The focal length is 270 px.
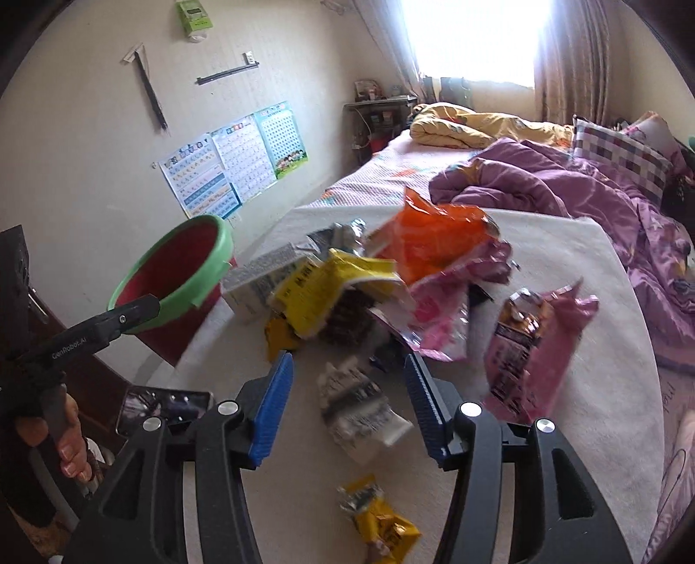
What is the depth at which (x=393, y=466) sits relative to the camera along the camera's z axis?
0.157 m

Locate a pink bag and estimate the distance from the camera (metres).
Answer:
(530, 347), 0.151 metres

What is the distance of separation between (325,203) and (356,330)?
1013 millimetres

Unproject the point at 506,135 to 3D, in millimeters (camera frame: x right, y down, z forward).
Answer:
(985, -973, 1225)

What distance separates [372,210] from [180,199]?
141.9 cm

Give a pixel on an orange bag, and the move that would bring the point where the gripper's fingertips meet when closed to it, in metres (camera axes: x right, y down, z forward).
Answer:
(430, 239), offset (0.082, -0.090, 0.126)

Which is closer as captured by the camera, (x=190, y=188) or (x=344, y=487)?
(x=344, y=487)

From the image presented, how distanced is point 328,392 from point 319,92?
8.537ft

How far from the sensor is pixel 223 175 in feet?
4.849

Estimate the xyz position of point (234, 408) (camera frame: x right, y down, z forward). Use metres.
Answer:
(-0.036, 0.037, 0.073)

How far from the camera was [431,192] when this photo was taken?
3.129 ft

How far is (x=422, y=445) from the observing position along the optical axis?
0.536 ft

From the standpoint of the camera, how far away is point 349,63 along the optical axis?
207.6 centimetres

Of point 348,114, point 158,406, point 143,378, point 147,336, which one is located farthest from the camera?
point 348,114

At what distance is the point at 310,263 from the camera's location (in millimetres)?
222

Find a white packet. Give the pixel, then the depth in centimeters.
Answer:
(356, 404), 16.1 centimeters

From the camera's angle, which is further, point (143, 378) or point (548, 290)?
point (143, 378)

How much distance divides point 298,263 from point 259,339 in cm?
8.9

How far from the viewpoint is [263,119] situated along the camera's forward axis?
5.196 ft

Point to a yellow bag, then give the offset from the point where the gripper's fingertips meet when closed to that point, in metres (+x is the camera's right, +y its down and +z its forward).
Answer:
(322,291), offset (-0.022, -0.037, 0.085)

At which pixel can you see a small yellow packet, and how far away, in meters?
(382,516), 0.125 meters

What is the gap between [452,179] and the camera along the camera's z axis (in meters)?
0.875
